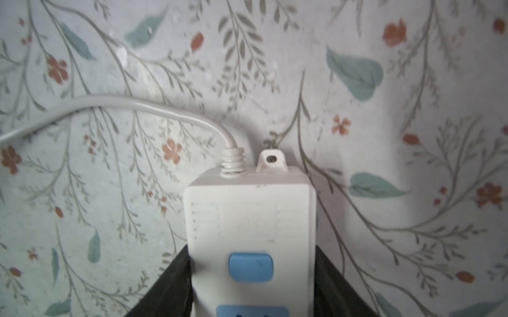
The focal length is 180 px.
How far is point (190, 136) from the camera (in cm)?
11.4
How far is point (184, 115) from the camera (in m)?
0.106
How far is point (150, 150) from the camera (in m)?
0.119
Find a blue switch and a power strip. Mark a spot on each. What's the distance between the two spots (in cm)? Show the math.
Blue switch: pixel (251, 266), depth ≈ 6.9 cm
Power strip: pixel (251, 215), depth ≈ 6.8 cm
Difference in the image plane ≈ 1.9 cm
Depth difference = 6.9 − 6.8 = 0.1 cm
Distance = √(difference in the image plane² + depth difference²) = √(1.9² + 0.1²) = 1.9 cm
